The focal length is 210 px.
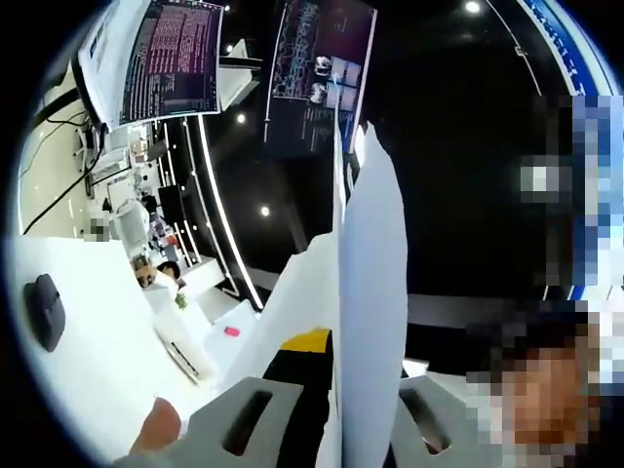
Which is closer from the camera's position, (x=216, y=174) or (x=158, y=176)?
(x=216, y=174)

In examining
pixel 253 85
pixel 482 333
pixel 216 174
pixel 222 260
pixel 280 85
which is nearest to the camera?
pixel 280 85

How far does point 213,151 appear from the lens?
3595 millimetres

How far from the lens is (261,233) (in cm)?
361.2

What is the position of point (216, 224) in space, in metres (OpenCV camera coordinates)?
(-2.777, -0.254, 4.519)

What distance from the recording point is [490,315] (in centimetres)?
175.5

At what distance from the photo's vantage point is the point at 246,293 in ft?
16.178

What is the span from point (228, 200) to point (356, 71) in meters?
4.010

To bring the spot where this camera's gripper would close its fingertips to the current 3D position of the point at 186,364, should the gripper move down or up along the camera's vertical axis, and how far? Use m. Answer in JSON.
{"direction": "down", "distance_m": 0.569}

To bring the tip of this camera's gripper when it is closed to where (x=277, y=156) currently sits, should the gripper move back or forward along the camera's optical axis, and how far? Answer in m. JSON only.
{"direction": "forward", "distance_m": 0.407}

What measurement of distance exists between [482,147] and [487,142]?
73mm

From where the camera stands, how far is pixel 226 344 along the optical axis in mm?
1140

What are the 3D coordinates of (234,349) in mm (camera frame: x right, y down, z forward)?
(-681, 818, 1188)

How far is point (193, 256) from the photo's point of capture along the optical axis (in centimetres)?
608.4

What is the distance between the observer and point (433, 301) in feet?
7.163

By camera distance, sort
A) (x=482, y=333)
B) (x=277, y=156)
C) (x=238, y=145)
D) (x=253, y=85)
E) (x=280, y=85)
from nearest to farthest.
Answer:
(x=280, y=85), (x=277, y=156), (x=482, y=333), (x=253, y=85), (x=238, y=145)

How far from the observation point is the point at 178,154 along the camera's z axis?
15.698 feet

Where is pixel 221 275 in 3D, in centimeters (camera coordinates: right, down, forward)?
(-322.2, 120.5, 545.5)

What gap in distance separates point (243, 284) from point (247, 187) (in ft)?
8.647

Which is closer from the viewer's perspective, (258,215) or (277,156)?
(277,156)

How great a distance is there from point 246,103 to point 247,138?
0.620 meters

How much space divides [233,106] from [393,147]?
9.451 ft

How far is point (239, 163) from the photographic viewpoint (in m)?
3.262

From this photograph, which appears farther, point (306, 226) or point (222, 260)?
point (222, 260)

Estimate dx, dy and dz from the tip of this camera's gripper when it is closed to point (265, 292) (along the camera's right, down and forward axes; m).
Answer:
(-1.435, 1.227, 4.216)

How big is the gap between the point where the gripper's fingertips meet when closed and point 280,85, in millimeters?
529

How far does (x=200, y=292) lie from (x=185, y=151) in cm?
405.3
